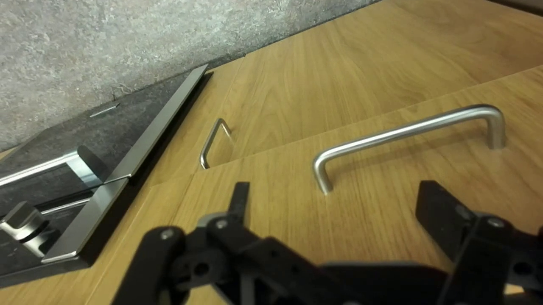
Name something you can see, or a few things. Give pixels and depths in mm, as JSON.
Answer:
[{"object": "dark appliance", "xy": [142, 112], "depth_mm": 688}, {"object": "chunky knob", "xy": [26, 222], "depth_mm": 378}]

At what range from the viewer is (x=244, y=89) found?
0.602 m

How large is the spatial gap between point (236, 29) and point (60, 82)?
0.632 m

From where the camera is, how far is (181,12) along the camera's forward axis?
0.885 meters

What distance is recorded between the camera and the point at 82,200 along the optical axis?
421 mm

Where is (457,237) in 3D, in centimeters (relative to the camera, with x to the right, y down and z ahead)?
(7.5, 3.5, 12.6)

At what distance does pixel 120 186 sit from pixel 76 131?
52.0cm

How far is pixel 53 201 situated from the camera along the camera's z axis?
0.453 metres

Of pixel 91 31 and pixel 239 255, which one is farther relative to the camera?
pixel 91 31

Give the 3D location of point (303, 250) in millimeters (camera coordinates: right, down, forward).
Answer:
(21, 65, 207)

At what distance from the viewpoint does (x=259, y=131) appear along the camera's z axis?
426mm

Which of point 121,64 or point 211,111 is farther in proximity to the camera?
point 121,64

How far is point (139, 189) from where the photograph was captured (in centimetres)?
41.7

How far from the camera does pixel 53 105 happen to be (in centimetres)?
109.1

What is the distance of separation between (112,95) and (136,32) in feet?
0.809

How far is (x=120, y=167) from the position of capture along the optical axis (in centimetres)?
45.5

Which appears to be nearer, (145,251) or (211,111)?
(145,251)

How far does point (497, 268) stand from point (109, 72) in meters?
1.132
